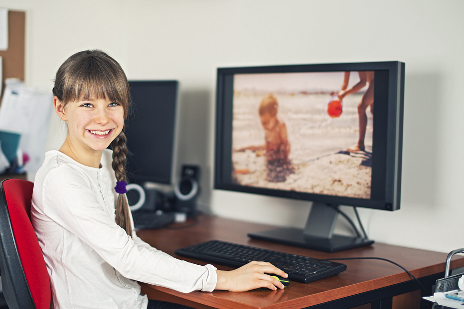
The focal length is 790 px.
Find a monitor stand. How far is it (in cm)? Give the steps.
Pixel: (314, 233)
Opposite edges: (248, 233), (373, 241)
Span in pixels = sqrt((373 - 248)^2 + (241 - 233)^2) = 125 px
Real span ≈ 35.6 cm
Distance from the camera = focal length * real span / span in pixels = 790 * 35.6 / 125 = 225.0 cm
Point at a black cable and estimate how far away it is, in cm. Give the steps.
Pixel: (383, 259)
Opposite edges: (323, 258), (430, 294)
Span in pixels = sqrt((430 - 323)^2 + (294 - 258)^2) = 113 px
Real span ≈ 28.6 cm
Distance from the camera = focal length * real span / span in pixels = 790 * 28.6 / 113 = 199.9 cm
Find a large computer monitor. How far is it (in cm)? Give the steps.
Pixel: (312, 140)
Opposite edges: (217, 123), (401, 157)
Span in pixels = sqrt((401 - 217)^2 + (157 - 123)^2) = 187 px
Real span ≈ 51.8 cm
Distance from the camera = focal length * real span / span in pixels = 790 * 51.8 / 187 = 218.8 cm
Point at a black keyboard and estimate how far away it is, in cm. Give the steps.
Pixel: (265, 255)
Opposite edges: (176, 250), (342, 271)
Span in pixels = sqrt((342 - 176)^2 + (271 - 250)^2) = 167 px
Real span ≈ 41.5 cm
Distance from the camera = focal length * real span / span in pixels = 790 * 41.5 / 167 = 196.3 cm
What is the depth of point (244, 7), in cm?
255.2
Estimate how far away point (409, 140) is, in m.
2.170
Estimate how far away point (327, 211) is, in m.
2.245
